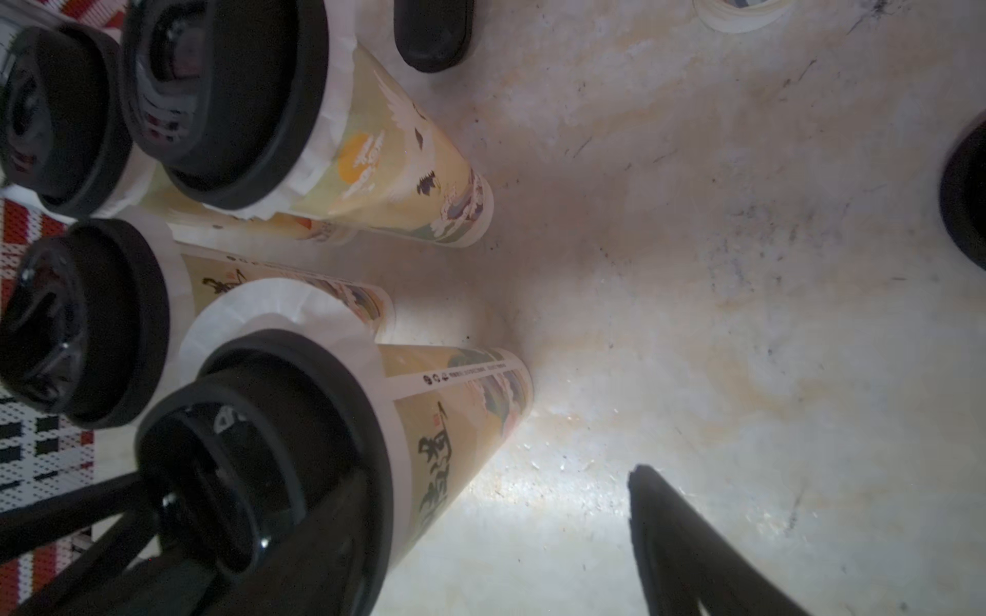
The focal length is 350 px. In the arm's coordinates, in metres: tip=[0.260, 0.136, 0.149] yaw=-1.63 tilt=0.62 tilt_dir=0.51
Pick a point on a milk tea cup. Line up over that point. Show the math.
Milk tea cup: at (459, 437)
Spot straight below the gripper: (577, 394)
Gap right in the image ≈ -0.026 m
Gap up in the image ≈ 0.004 m
Image right, in the arm's axes = (cos(yaw), sin(yaw)) = (cos(-1.63), sin(-1.63)) = (-0.059, -0.998)
Image up, in the arm's axes = (-sin(yaw), cos(yaw)) = (0.998, -0.059)
Move = gap right × image right + gap up × image up = -0.026 × (-0.059, -0.998) + 0.004 × (0.998, -0.059) = (0.006, 0.026) m
Goal = tip + move = (0.260, 0.136) + (0.006, 0.026) = (0.266, 0.162) m
Distance to move = √(0.006² + 0.026²) = 0.027 m
Lined up before moving (within 0.02 m)? 0.027 ≥ 0.02, so no
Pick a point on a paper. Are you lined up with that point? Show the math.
Paper: at (277, 314)
Spot straight below the gripper: (577, 394)
Gap right in the image ≈ -0.064 m
Gap up in the image ≈ 0.047 m
Image right, in the arm's axes = (cos(yaw), sin(yaw)) = (cos(-1.63), sin(-1.63)) = (-0.059, -0.998)
Image up, in the arm's axes = (-sin(yaw), cos(yaw)) = (0.998, -0.059)
Move = gap right × image right + gap up × image up = -0.064 × (-0.059, -0.998) + 0.047 × (0.998, -0.059) = (0.051, 0.061) m
Goal = tip + move = (0.260, 0.136) + (0.051, 0.061) = (0.311, 0.197) m
Distance to move = √(0.051² + 0.061²) = 0.080 m
Lined up (within 0.02 m)? 0.080 ≥ 0.02, so no
